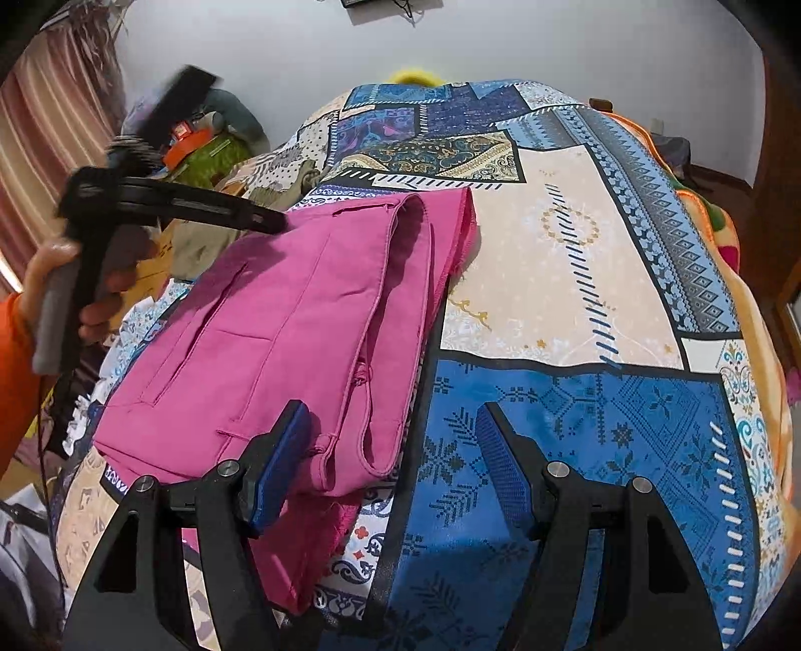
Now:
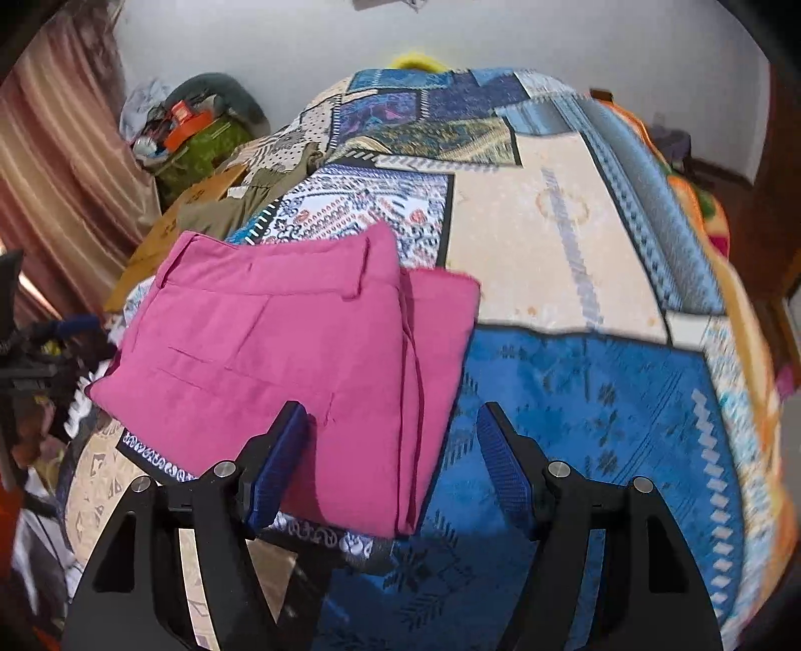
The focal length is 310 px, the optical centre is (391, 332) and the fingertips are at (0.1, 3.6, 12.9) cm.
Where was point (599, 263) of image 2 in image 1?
[612, 288]
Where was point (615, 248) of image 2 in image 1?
[627, 270]
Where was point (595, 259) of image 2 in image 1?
[607, 283]
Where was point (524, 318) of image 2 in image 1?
[534, 353]
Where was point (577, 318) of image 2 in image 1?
[591, 351]
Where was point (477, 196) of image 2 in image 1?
[480, 216]
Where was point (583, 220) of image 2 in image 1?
[592, 240]
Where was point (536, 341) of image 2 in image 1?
[547, 379]
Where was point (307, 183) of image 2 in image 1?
[300, 205]
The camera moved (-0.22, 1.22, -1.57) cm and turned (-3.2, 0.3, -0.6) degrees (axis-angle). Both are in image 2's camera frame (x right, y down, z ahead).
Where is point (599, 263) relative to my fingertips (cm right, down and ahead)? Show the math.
Same point in image 1: (612, 288)
Lens distortion: too large to triangulate
Estimated depth ≈ 19.5 cm
Right of the camera ≈ 16.1 cm
Down from the camera ≈ -5.3 cm
From the fingertips = (right, down, depth) − fingertips = (16.1, -5.3, 19.5) − (0.1, 3.6, 12.9) = (16.0, -8.9, 6.6) cm
Between the fingers? no
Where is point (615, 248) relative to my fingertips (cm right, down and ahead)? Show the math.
Same point in image 1: (627, 270)
Lens distortion: too large to triangulate
Estimated depth ≈ 20.1 cm
Right of the camera ≈ 18.7 cm
Down from the camera ≈ -6.9 cm
From the fingertips = (right, down, depth) − fingertips = (18.7, -6.9, 20.1) − (0.1, 3.6, 12.9) = (18.6, -10.5, 7.2) cm
Between the fingers? no
